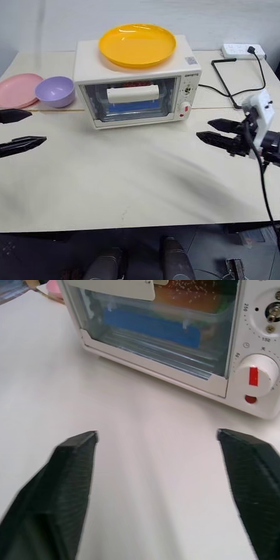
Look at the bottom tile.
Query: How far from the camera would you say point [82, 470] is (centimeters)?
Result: 7.8
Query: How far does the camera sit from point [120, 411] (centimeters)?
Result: 32.3
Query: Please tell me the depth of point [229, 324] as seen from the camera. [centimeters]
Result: 23.2
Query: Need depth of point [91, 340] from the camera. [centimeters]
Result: 36.3
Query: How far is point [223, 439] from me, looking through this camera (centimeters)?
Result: 9.7
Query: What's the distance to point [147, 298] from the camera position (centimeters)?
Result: 24.1
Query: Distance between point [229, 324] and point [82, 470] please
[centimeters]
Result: 22.2
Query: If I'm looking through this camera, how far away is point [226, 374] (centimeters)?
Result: 23.6
